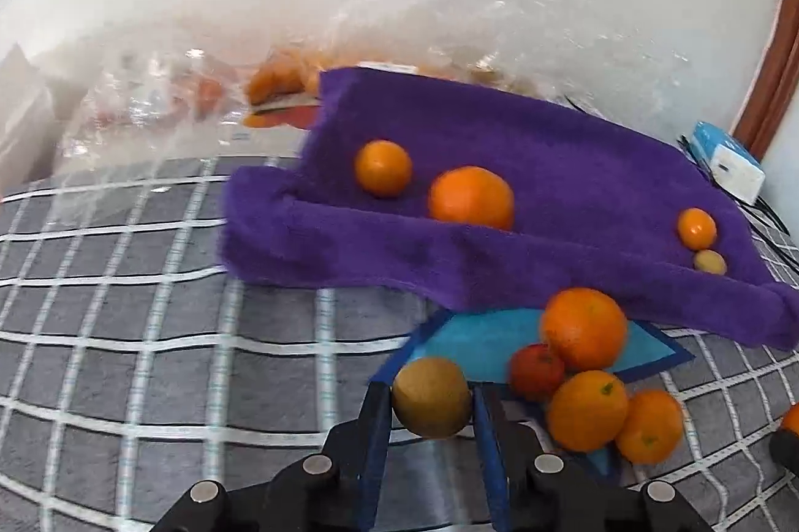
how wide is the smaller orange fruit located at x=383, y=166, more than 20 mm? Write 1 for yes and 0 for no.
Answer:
1
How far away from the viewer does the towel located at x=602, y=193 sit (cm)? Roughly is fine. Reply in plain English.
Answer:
The towel located at x=602, y=193 lies at roughly 27 cm from the camera.
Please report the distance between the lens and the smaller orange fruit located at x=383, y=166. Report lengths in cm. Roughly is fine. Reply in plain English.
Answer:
In camera coordinates, the smaller orange fruit located at x=383, y=166 has a depth of 19 cm.
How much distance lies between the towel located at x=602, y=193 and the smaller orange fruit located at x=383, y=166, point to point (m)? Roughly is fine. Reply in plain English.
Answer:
Measured in 3D, the distance from the towel located at x=602, y=193 to the smaller orange fruit located at x=383, y=166 is 0.18 m.
